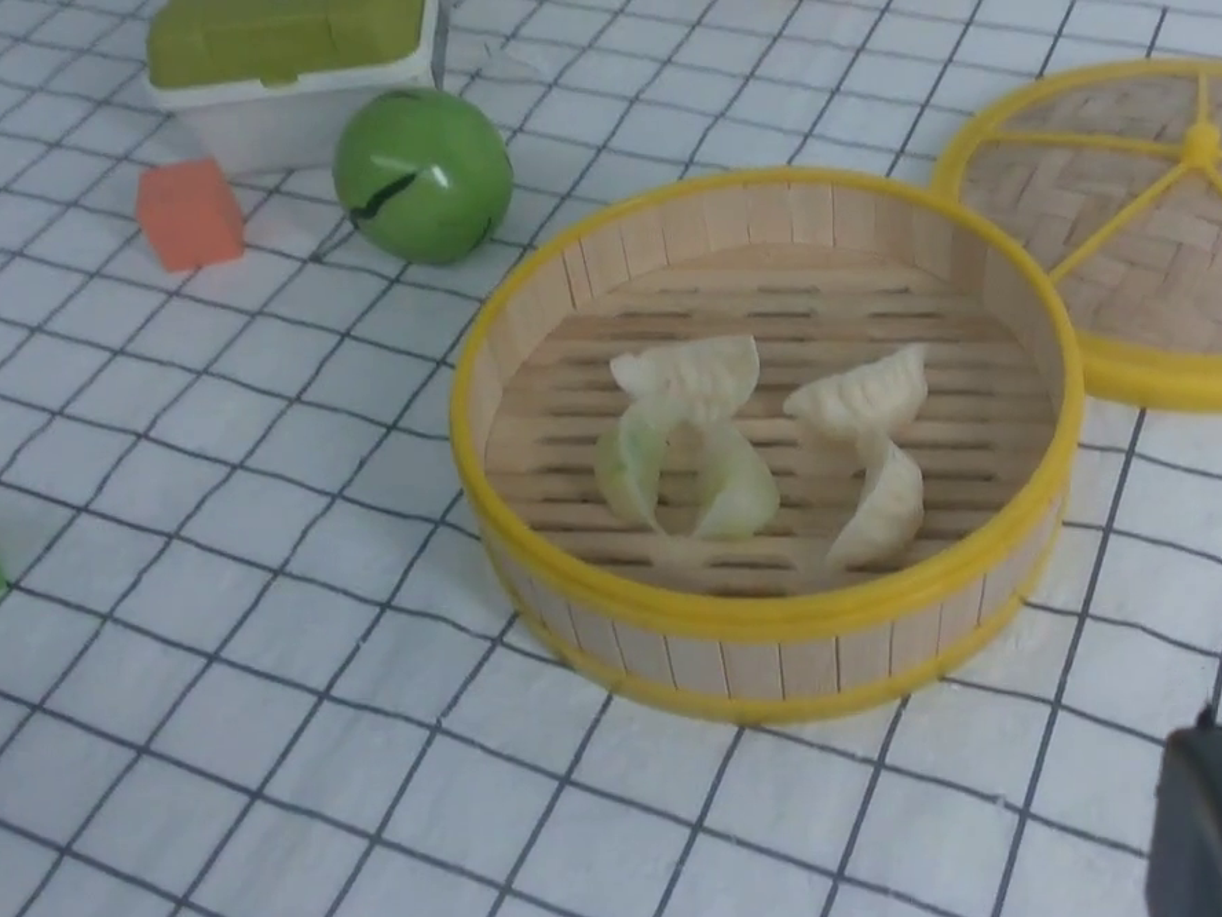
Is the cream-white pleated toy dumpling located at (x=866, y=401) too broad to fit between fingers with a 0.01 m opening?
Yes
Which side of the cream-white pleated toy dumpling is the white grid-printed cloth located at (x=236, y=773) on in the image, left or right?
Left
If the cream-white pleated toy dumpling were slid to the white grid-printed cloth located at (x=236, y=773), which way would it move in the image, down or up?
Down
